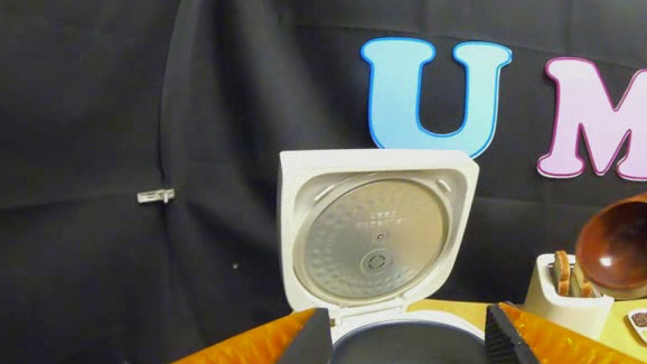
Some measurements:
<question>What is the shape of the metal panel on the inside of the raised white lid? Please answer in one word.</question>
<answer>Round</answer>
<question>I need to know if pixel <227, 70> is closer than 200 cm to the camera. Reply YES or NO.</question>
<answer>YES.</answer>
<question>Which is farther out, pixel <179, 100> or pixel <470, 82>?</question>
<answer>pixel <179, 100></answer>
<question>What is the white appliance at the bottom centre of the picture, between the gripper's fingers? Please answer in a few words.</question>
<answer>An open rice cooker</answer>
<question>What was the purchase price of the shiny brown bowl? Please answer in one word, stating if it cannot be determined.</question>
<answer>Indeterminable</answer>
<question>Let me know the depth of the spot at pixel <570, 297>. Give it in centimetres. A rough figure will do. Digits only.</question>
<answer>46</answer>
